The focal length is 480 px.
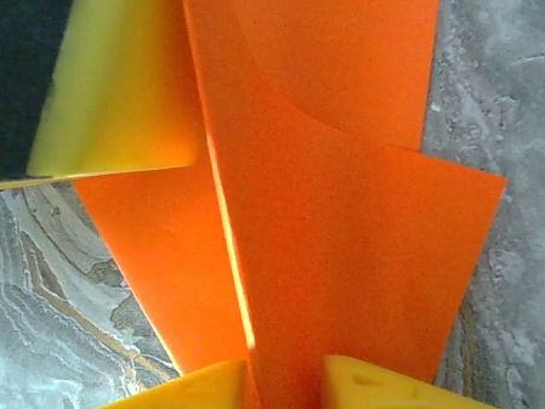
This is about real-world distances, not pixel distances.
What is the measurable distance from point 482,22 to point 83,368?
0.118 metres

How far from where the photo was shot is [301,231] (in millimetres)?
92

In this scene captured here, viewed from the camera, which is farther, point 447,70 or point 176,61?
point 447,70

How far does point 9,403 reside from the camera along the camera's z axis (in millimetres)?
118

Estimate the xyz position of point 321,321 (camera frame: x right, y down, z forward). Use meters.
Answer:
(0.009, 0.023, 0.092)

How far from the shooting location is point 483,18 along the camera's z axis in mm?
97

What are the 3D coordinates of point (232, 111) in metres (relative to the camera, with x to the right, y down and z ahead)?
(-0.008, -0.018, 0.090)

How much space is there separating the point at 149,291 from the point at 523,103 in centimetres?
8.9

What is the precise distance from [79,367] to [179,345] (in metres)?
0.028

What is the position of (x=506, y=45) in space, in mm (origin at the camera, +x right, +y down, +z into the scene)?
(48, -32, 95)

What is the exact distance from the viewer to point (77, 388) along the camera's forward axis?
11.3 centimetres

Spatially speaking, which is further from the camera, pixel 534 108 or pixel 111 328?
pixel 111 328

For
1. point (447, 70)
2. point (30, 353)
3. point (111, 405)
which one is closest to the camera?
point (111, 405)

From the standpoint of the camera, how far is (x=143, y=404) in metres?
0.073

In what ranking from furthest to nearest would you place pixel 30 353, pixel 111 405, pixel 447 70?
1. pixel 30 353
2. pixel 447 70
3. pixel 111 405

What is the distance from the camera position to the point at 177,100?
75 millimetres

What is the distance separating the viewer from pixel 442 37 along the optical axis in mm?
99

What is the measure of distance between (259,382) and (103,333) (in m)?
0.044

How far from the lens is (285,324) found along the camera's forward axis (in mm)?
91

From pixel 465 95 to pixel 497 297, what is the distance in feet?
0.134

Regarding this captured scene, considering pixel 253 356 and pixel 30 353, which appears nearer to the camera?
pixel 253 356

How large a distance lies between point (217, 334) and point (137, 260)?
2.6 centimetres

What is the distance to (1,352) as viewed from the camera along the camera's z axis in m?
0.120
